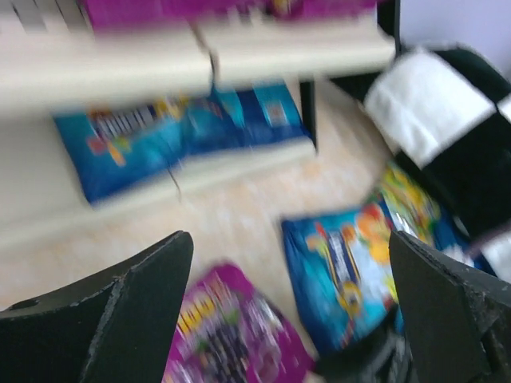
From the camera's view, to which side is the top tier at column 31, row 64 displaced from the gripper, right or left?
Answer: Left.
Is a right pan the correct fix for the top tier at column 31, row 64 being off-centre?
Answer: No.
